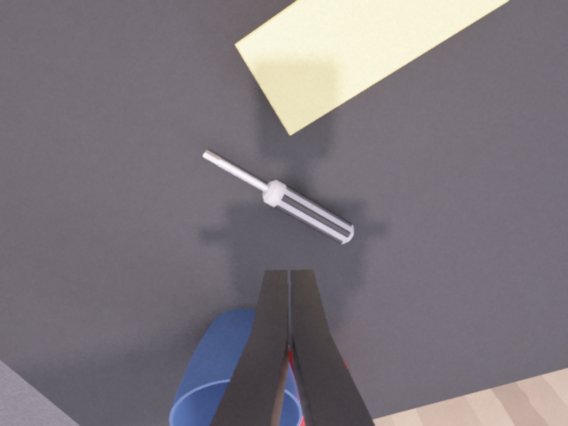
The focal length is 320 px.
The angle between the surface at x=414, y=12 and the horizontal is 0 deg.
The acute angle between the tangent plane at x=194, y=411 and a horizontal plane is 80 deg.
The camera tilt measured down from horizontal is 61 deg.
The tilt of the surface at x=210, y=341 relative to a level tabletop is 76 deg.
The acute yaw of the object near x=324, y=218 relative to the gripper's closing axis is 35 deg.
